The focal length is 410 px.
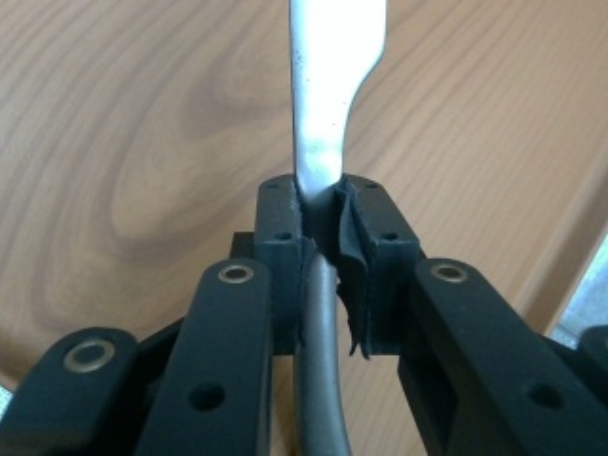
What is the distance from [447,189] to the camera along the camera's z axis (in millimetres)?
164

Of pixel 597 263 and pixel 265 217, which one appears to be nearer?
pixel 265 217

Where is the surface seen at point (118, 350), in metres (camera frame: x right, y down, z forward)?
(-0.027, 0.018, 0.059)

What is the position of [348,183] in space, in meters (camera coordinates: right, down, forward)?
(0.011, -0.011, 0.103)

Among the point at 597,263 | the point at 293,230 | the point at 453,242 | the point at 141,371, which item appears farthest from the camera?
the point at 597,263

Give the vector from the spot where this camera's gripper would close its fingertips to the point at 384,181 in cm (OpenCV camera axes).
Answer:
(2.4, -1.9, 4.4)

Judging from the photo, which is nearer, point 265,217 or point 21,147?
point 265,217

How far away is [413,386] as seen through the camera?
0.076 m

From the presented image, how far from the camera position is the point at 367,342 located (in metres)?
0.083

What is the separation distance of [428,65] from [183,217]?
0.368 ft

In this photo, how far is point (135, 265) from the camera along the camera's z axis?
0.419 feet

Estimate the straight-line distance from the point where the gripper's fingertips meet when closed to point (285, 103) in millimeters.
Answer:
59

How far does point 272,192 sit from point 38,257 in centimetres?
7.7

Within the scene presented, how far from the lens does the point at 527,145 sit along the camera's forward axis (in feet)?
0.581

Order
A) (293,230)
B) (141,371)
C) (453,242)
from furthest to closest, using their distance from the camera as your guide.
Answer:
1. (453,242)
2. (293,230)
3. (141,371)

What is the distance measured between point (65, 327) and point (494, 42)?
0.194 metres

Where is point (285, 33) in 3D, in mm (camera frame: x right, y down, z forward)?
(-7, -70, 148)

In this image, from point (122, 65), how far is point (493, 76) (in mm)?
144

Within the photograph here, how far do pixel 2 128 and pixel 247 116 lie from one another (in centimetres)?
7.4

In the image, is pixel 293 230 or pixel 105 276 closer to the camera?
pixel 293 230

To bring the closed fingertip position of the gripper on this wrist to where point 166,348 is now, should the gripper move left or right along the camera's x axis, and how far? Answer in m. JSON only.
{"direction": "left", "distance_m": 0.029}

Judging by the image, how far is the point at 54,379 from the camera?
53 mm

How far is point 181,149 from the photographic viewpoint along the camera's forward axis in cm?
13.4

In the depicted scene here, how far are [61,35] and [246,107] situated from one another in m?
0.061

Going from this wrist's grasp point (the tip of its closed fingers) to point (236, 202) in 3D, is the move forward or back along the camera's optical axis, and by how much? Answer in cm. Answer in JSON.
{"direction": "forward", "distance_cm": 2.7}

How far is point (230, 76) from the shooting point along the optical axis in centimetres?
14.1

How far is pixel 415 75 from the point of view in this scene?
16.3cm
